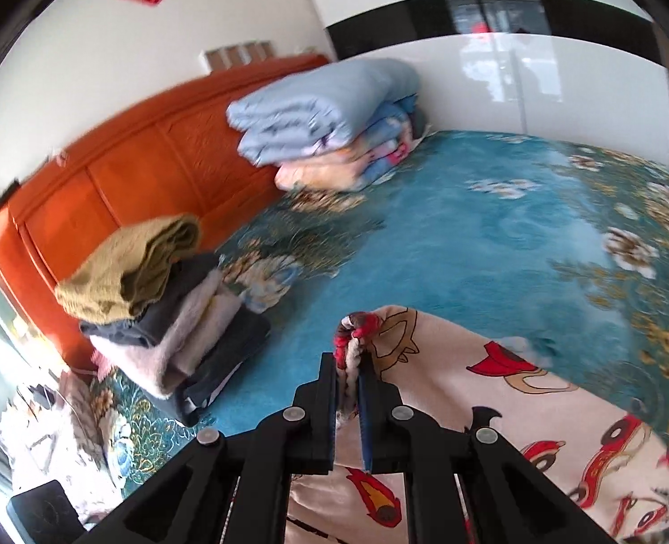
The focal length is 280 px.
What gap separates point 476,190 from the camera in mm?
664

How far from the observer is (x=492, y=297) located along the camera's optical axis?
1.273 feet

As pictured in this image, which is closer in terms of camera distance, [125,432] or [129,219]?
[125,432]

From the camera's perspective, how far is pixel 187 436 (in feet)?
1.133

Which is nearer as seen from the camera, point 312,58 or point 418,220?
point 418,220

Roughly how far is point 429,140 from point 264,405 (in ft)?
4.019

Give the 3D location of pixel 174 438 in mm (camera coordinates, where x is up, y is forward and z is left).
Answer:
(-275, 345, 273)

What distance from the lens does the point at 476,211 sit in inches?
22.96

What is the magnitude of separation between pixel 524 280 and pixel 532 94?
1.297 m

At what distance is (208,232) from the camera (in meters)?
0.872

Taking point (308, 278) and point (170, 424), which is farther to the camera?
point (308, 278)

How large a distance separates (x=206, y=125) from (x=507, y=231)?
952 mm

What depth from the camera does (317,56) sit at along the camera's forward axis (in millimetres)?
1175

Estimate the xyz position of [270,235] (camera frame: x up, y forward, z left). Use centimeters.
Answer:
(11.3, 82.2, 19.3)

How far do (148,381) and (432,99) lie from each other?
1.679m

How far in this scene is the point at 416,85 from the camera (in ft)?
3.201

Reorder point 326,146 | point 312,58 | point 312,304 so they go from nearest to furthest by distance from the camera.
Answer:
1. point 312,304
2. point 326,146
3. point 312,58

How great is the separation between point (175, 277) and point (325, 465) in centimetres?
37.9

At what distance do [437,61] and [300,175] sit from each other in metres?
1.053

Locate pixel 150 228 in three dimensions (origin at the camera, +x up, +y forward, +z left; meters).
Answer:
(0.062, 0.309, 0.248)

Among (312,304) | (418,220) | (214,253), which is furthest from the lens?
(418,220)

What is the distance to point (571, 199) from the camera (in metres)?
0.497

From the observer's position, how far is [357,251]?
1.996 ft
